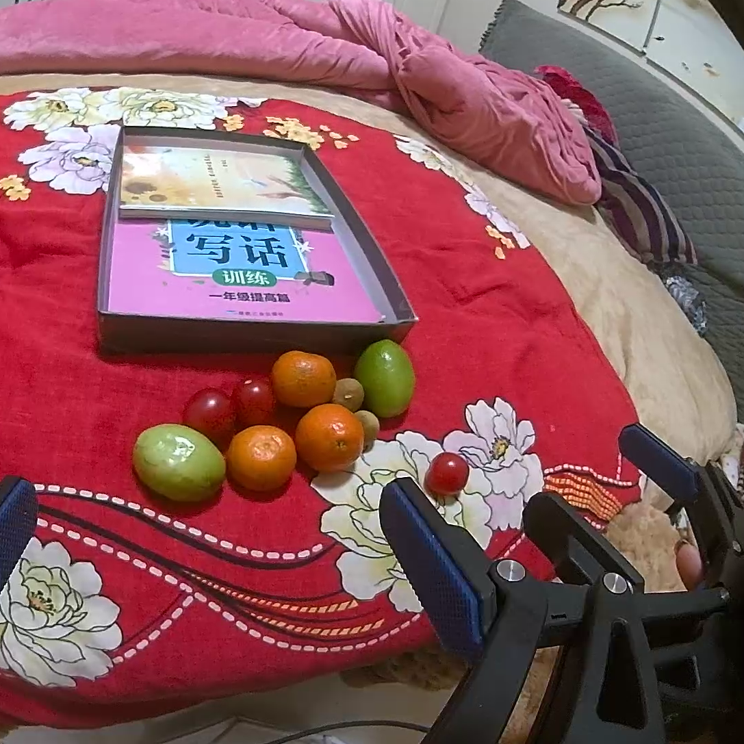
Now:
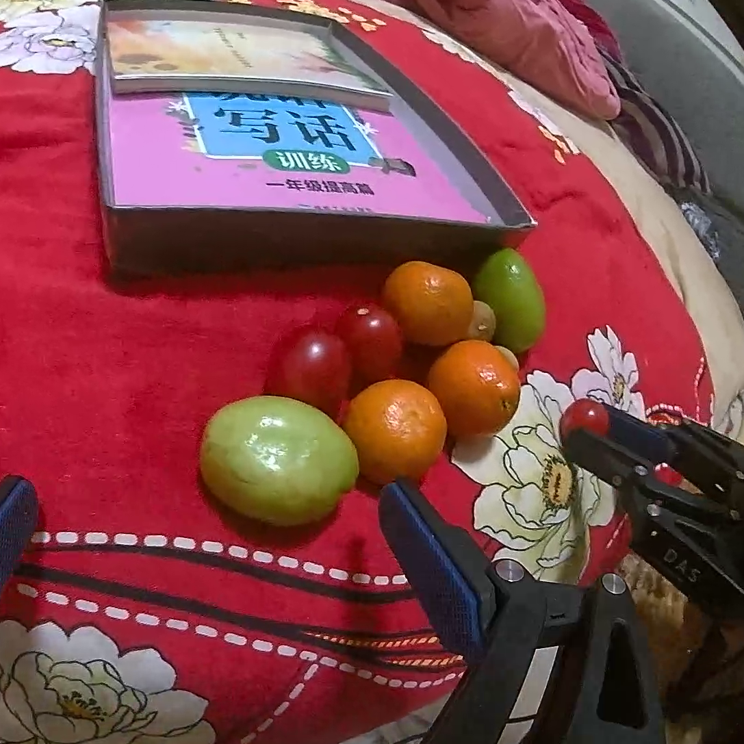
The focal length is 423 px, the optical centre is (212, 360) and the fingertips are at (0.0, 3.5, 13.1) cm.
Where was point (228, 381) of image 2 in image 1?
[158, 416]
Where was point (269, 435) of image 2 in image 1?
[168, 443]
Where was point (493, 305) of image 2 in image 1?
[363, 381]
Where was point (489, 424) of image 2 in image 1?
[331, 459]
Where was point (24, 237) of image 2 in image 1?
[48, 319]
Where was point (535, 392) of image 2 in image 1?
[402, 446]
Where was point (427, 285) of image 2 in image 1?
[294, 366]
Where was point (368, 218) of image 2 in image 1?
[277, 322]
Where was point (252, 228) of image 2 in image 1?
[190, 328]
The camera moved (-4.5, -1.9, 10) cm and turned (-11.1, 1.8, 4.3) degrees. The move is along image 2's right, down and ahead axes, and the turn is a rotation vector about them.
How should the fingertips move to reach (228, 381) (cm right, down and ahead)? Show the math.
Same point in image 1: (158, 416)
Lens distortion: small
Without the rotation = (158, 416) rotated by (11.1, -1.8, -4.3) degrees = (146, 338)
Shift in x = 146 - 228 = -82 px
Pixels from centre = 146 - 212 = -66 px
Depth = (focal length * move right - pixels from centre * move ahead) / shift = (423 * (-4.5) - (-66) * 10) / (-82) = (-1903.5 - (-660)) / (-82) = -1243.5 / (-82) = 15.2 cm
Right of the camera = (x - centre x) * depth / focal length = (228 - 212) * 15.2 / 423 = 0.6 cm
Down from the camera = (y - centre y) * depth / focal length = (381 - 360) * 15.2 / 423 = 0.8 cm
Offset = (right, down, depth) - fingertips = (0.6, 0.8, 15.2) - (0.0, 3.5, 13.1) = (0.6, -2.7, 2.1) cm
Between the fingers? no
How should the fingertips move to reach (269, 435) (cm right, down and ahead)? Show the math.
Same point in image 1: (168, 443)
Lens distortion: small
Without the rotation = (168, 443) rotated by (11.1, -1.8, -4.3) degrees = (159, 364)
Shift in x = 159 - 269 = -110 px
Pixels from centre = 159 - 212 = -53 px
Depth = (focal length * move right - pixels from centre * move ahead) / shift = (423 * (-4.5) - (-53) * 10) / (-110) = (-1903.5 - (-530)) / (-110) = -1373.5 / (-110) = 12.5 cm
Right of the camera = (x - centre x) * depth / focal length = (269 - 212) * 12.5 / 423 = 1.7 cm
Down from the camera = (y - centre y) * depth / focal length = (435 - 360) * 12.5 / 423 = 2.2 cm
Offset = (right, down, depth) - fingertips = (1.7, 2.2, 12.5) - (0.0, 3.5, 13.1) = (1.7, -1.3, -0.6) cm
Between the fingers? maybe
